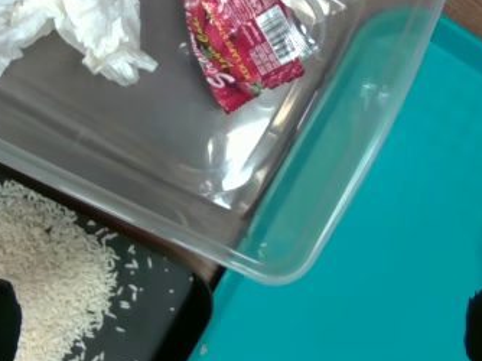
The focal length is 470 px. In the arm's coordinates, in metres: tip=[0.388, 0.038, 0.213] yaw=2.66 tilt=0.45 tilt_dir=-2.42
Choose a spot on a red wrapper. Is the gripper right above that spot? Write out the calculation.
Red wrapper: at (251, 46)
Spot straight below the gripper: (186, 179)
Gap right in the image: about 0.037 m
Gap up in the image: about 0.084 m
Image right, in the arm's axes = (cos(yaw), sin(yaw)) = (cos(2.66), sin(2.66)) = (-0.886, 0.463)
Image up, in the arm's axes = (-sin(yaw), cos(yaw)) = (-0.463, -0.886)
Move = gap right * image right + gap up * image up = 0.037 * (-0.886, 0.463) + 0.084 * (-0.463, -0.886) = (-0.072, -0.057) m
Goal = tip + move = (0.388, 0.038) + (-0.072, -0.057) = (0.316, -0.019) m
Distance to move = sqrt((-0.072)^2 + (-0.057)^2) = 0.092 m
Lined up (within 0.02 m)? 0.092 >= 0.02, so no
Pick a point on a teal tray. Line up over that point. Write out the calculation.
Teal tray: at (348, 334)
Spot straight below the gripper: (186, 179)
Gap right in the image: about 0.116 m
Gap up in the image: about -0.113 m
Image right, in the arm's axes = (cos(yaw), sin(yaw)) = (cos(2.66), sin(2.66)) = (-0.886, 0.463)
Image up, in the arm's axes = (-sin(yaw), cos(yaw)) = (-0.463, -0.886)
Move = gap right * image right + gap up * image up = 0.116 * (-0.886, 0.463) + (-0.113) * (-0.463, -0.886) = (-0.050, 0.154) m
Goal = tip + move = (0.388, 0.038) + (-0.050, 0.154) = (0.338, 0.192) m
Distance to move = sqrt((-0.050)^2 + 0.154^2) = 0.162 m
Already lined up (within 0.02 m)? 0.162 >= 0.02, so no
